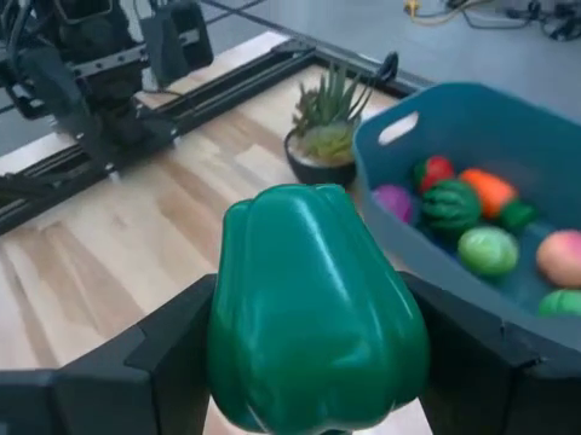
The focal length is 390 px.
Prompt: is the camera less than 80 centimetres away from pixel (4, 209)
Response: yes

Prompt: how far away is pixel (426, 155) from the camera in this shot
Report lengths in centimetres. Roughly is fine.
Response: Maybe 47 centimetres.

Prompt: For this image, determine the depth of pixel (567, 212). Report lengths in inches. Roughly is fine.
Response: Somewhere near 16 inches.

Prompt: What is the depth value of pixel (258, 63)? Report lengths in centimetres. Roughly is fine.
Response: 71 centimetres from the camera.

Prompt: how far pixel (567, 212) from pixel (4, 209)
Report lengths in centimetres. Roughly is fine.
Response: Close to 66 centimetres.

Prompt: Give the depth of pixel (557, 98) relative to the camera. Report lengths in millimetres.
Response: About 2049 millimetres from the camera.

